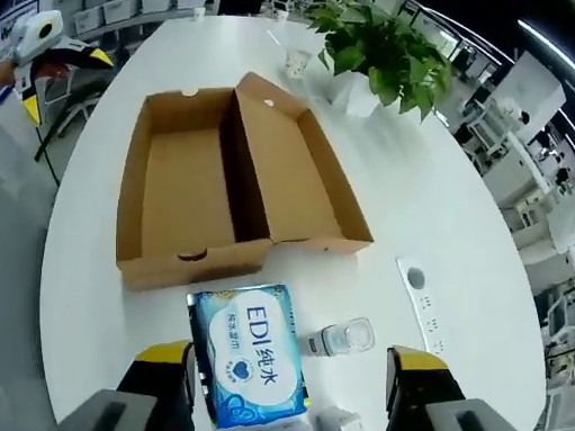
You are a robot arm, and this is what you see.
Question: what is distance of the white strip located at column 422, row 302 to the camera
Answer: about 329 mm

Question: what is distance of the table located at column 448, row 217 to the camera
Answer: about 466 mm

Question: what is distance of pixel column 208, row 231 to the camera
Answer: about 306 mm

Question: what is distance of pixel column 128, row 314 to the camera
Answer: about 222 mm

